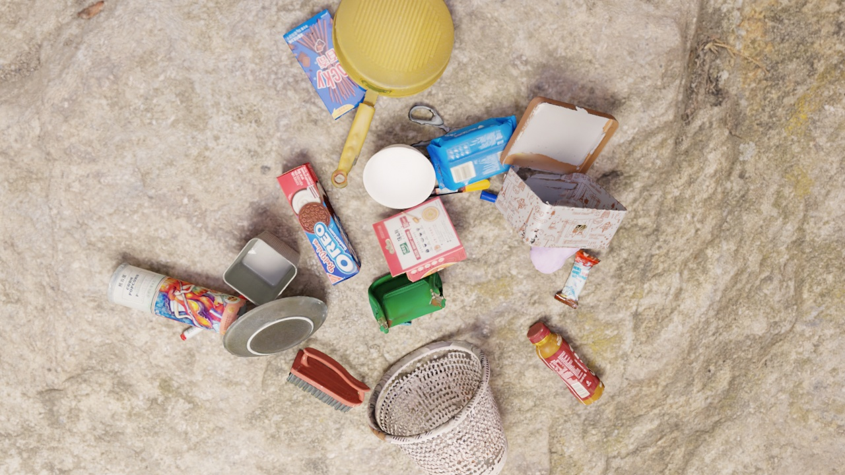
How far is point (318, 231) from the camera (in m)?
1.00
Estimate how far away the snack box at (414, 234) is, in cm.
102.6
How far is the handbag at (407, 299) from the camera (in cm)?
103.5
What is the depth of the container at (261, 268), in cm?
100.5
